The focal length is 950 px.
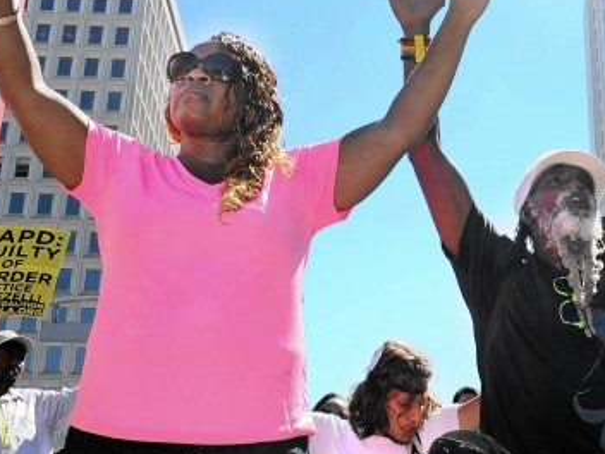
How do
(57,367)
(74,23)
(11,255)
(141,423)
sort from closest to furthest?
(141,423) < (11,255) < (57,367) < (74,23)

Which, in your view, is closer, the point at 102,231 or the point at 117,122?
the point at 102,231

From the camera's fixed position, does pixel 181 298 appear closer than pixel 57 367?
Yes

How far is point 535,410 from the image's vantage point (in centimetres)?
331

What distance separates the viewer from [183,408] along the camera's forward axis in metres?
2.64

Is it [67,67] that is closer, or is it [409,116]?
[409,116]

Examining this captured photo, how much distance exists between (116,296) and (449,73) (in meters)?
1.23

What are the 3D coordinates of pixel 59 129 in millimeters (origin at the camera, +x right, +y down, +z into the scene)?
(-702, -281, 2907)

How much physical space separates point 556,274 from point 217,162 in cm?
138

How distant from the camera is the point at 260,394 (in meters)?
2.68

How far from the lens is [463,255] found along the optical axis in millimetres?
3724

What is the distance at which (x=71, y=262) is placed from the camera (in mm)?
67695

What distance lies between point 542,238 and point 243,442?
163 centimetres

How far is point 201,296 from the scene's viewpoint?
8.90 feet

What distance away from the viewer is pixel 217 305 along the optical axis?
270cm

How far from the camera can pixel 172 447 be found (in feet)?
8.75

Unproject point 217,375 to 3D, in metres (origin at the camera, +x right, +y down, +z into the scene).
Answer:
(-0.23, 0.41, 2.66)

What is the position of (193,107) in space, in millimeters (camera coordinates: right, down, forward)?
(-335, -373, 3068)

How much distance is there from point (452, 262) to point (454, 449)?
2.93ft

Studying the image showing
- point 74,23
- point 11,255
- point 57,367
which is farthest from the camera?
point 74,23

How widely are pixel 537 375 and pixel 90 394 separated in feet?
5.12

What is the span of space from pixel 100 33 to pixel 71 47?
2.42m

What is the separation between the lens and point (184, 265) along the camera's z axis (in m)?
2.75
